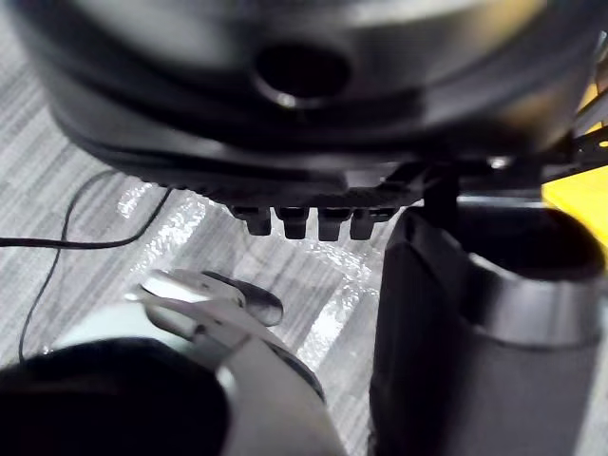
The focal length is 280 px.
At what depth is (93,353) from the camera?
101 mm

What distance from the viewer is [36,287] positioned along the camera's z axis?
60.3 centimetres

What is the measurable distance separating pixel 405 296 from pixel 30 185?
858 mm

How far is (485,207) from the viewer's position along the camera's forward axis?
0.201 feet

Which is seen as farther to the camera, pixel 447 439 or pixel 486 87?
pixel 447 439

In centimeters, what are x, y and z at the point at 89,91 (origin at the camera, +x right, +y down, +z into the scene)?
(-3.9, -2.7, 4.8)

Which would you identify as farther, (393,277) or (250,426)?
(250,426)

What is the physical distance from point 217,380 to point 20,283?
76.7 centimetres

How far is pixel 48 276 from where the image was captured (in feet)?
1.99

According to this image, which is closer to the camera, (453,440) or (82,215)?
(453,440)

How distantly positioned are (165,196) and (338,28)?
2.236 ft

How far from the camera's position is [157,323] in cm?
14.2

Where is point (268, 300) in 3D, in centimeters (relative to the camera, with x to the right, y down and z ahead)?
(-10.2, 11.1, 58.3)

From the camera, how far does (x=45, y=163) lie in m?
0.62

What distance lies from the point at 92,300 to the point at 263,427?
0.68 m

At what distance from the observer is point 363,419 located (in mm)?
627

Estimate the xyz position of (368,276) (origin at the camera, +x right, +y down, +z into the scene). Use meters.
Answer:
(0.112, 0.069, 0.644)

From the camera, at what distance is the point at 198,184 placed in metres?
0.07

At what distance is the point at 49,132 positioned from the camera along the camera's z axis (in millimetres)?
622

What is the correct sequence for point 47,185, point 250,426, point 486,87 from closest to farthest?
point 486,87, point 250,426, point 47,185

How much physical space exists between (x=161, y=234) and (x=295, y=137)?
0.65 meters

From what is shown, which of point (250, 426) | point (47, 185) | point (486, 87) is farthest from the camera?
point (47, 185)

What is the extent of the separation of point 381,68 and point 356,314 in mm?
619
